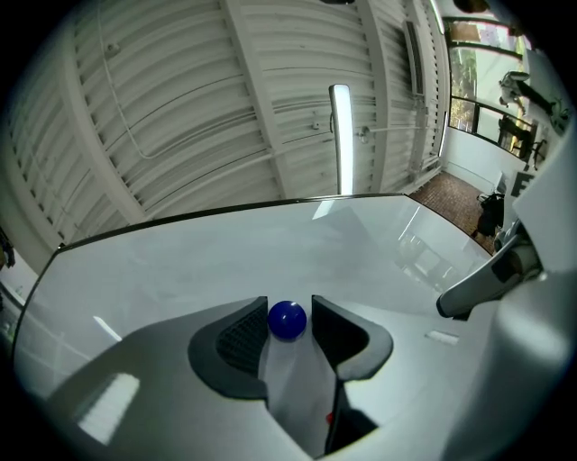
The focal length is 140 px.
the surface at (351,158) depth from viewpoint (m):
1.200
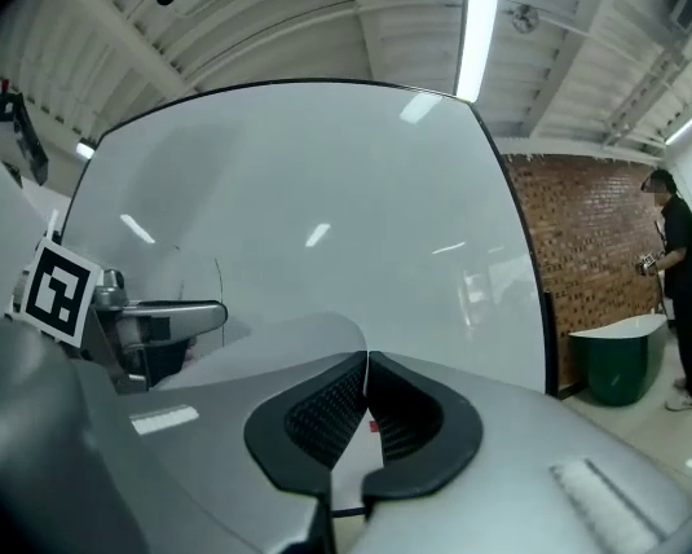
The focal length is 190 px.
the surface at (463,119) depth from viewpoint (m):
0.355
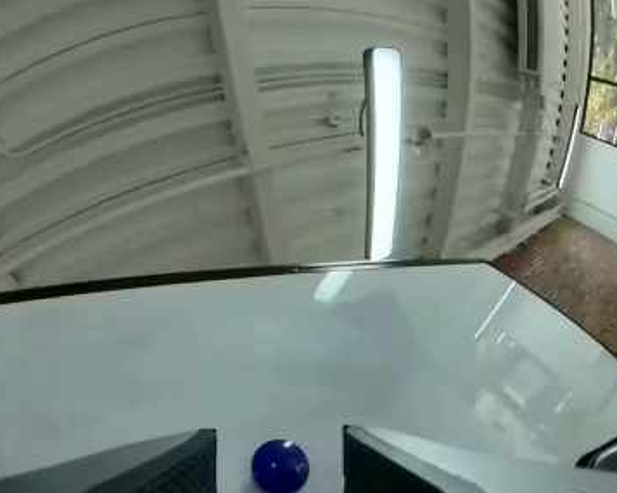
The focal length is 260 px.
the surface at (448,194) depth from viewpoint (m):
2.220
